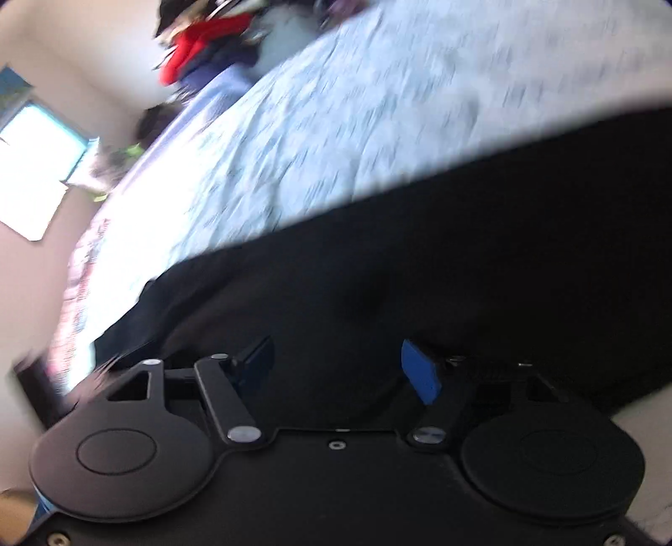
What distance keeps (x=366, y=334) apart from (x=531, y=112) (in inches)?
7.14

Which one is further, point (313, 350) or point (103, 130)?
point (103, 130)

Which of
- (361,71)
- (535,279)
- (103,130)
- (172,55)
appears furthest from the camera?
(103,130)

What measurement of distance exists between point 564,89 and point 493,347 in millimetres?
190

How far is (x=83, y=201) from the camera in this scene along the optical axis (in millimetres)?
1858

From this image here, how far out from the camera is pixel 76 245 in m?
1.771

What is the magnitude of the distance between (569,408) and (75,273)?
1.692 metres

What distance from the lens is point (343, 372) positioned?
0.513 feet

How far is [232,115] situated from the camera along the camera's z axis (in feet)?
1.801

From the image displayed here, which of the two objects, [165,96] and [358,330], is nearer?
[358,330]

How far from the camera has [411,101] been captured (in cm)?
24.0

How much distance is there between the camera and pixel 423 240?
0.538 feet

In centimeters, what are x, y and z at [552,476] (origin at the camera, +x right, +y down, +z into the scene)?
(3.8, 3.7, 3.8)

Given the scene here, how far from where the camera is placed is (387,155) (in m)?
0.225

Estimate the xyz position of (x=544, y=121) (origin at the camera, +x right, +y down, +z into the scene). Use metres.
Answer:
(0.132, -0.099, 0.153)

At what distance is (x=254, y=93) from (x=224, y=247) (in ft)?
1.382

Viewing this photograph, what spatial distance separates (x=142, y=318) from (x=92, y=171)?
2411 millimetres

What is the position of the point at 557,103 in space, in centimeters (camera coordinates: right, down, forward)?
(14.7, -11.7, 15.0)

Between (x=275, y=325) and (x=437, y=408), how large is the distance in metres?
0.149

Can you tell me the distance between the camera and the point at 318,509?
0.039m

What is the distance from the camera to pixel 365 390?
0.475ft

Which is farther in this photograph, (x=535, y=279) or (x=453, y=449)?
(x=535, y=279)

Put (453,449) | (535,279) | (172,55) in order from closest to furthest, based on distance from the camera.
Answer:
1. (453,449)
2. (535,279)
3. (172,55)
